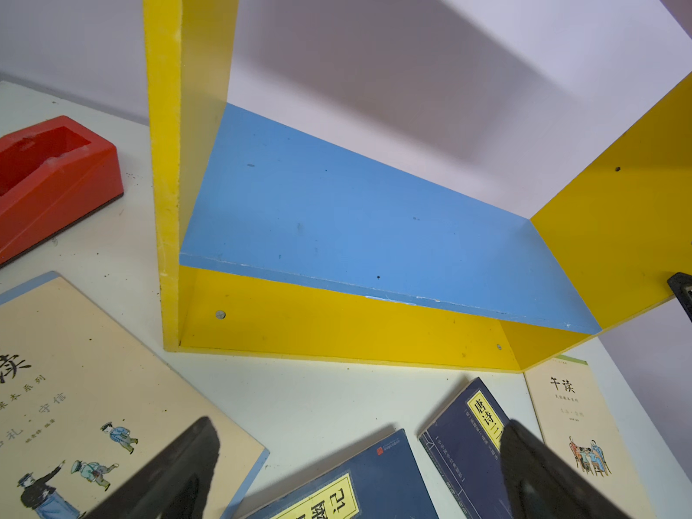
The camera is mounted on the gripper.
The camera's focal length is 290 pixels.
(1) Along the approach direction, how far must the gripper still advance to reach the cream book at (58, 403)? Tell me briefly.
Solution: Estimated 4 inches.
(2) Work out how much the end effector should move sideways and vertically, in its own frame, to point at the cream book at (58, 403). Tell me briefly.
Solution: Go 9 inches left and 4 inches down.
